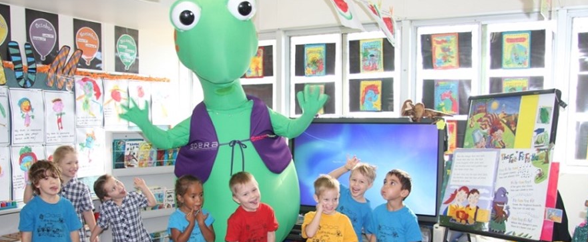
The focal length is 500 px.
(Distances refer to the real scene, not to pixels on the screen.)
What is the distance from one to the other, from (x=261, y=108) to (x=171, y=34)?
6.85 feet

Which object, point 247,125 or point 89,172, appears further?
point 89,172

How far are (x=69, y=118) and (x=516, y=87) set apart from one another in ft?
10.5

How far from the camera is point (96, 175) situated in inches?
143

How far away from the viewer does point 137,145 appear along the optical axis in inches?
135

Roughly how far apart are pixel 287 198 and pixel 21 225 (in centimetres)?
132

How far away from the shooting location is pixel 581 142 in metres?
3.57

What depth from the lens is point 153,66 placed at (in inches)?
164

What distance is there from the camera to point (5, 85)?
9.91 ft

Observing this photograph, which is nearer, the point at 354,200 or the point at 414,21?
the point at 354,200

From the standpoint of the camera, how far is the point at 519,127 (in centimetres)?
260

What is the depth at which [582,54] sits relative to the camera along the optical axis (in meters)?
3.55

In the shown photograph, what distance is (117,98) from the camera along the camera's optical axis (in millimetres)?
3797

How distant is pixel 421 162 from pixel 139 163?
6.14 ft

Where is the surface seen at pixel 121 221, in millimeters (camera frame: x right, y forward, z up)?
(-905, 2629, -526)

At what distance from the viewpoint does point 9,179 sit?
3.03 meters

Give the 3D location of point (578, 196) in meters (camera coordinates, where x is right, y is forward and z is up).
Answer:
(1.94, 3.46, -0.52)

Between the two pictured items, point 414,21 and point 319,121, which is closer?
point 319,121

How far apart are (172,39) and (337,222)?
8.50 ft

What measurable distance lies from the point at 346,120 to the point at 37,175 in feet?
5.98

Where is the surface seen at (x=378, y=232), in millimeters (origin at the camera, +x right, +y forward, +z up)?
(422, 2527, -559)

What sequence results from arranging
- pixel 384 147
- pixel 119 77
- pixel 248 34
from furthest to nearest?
pixel 119 77
pixel 384 147
pixel 248 34

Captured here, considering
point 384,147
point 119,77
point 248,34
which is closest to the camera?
point 248,34
